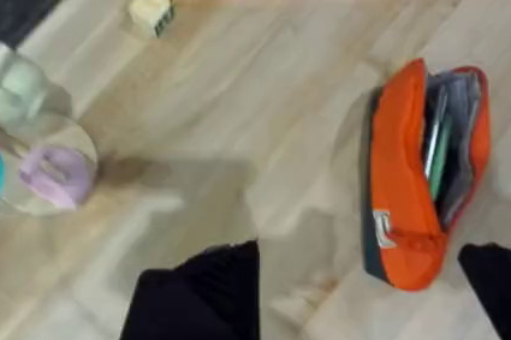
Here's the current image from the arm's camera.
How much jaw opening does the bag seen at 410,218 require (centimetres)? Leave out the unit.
10.5
